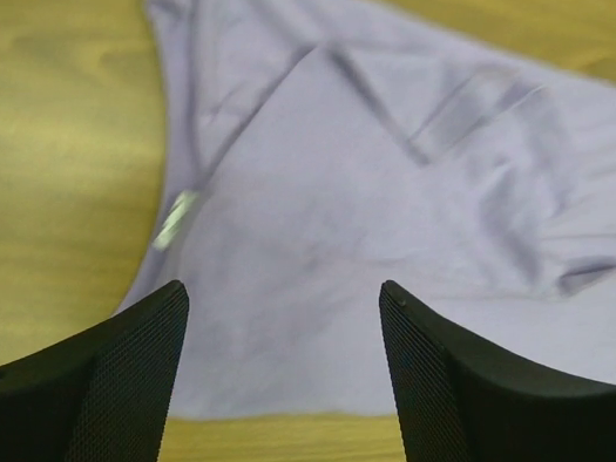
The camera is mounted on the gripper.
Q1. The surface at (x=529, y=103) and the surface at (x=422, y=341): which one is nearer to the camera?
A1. The surface at (x=422, y=341)

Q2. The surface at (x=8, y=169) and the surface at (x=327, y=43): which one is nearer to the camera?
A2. The surface at (x=8, y=169)

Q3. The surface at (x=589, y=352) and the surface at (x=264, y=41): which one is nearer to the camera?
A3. The surface at (x=264, y=41)

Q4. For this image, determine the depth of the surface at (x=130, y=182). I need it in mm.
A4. 221 millimeters

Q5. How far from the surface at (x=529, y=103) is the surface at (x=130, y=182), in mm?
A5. 247 millimeters

